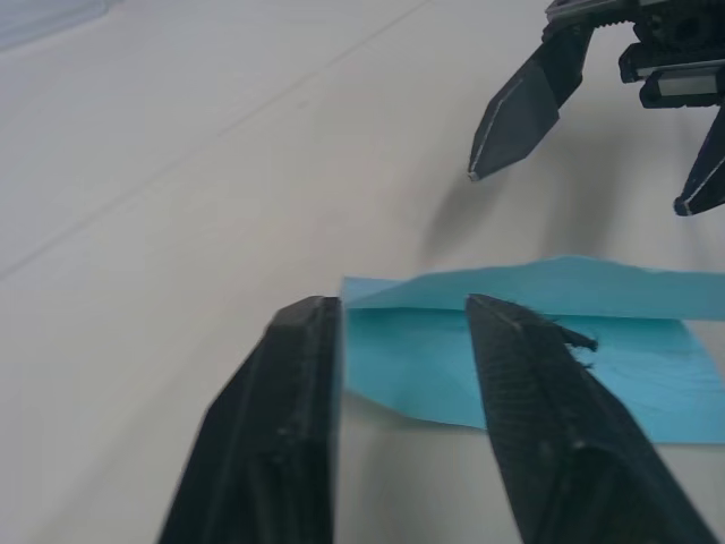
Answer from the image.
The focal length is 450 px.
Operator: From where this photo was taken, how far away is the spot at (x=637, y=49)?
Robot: Roughly 6.1 inches.
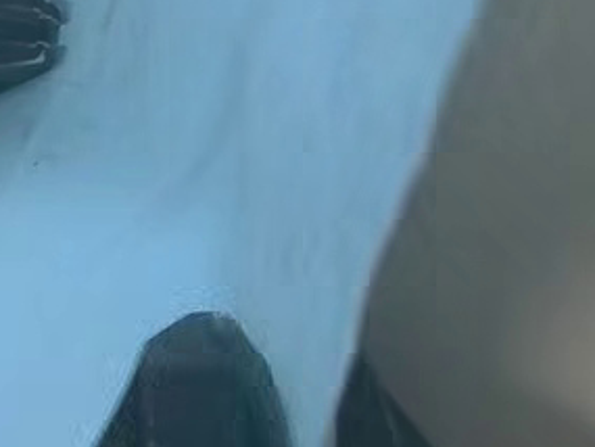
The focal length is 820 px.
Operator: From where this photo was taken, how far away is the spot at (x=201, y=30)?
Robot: Roughly 4.8 inches.
